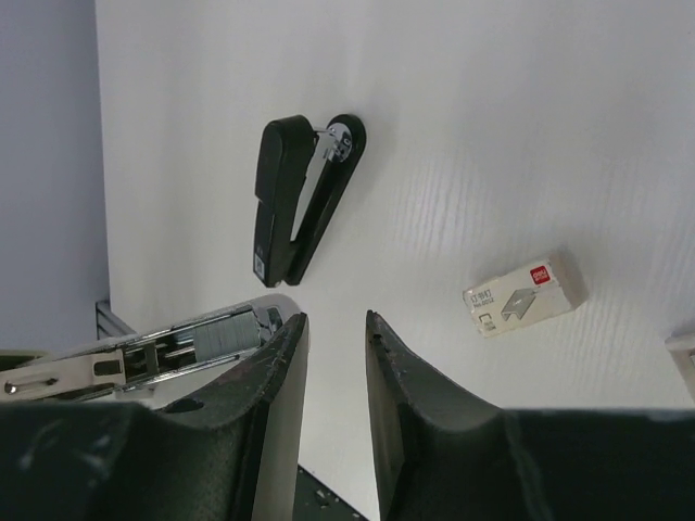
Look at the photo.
Find the depth of the spot at pixel (x=374, y=62). I need it in centimeters. Roughly 29.2cm from the viewpoint.
Give the depth of the spot at pixel (x=147, y=83) relative to the camera. I need it in centimeters. It's 52.3cm away.
Measure the straight-line distance from the spot at pixel (x=458, y=232) to the spot at pixel (x=147, y=83). I need it in centimeters. Around 45.7cm, point to point.
Can you tell how far the spot at pixel (x=458, y=232) is from the camera in centimeters? 26.7cm, roughly.
